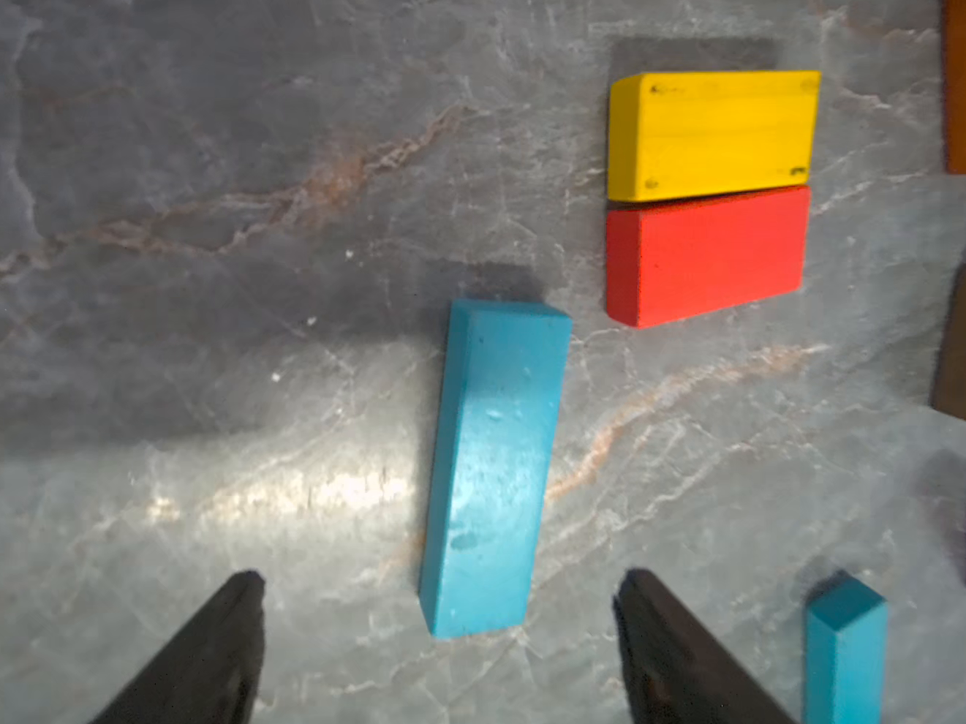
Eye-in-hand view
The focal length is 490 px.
**How much jaw opening does the red block at (696, 257) require, in inches? Digits only.**
1.2

**I want to know how far the red block at (696, 257) is from the camera. Measure in inches. Digits only.**
5.3

**Find the depth of the yellow block at (706, 132). Measure in inches. Digits only.**
5.0

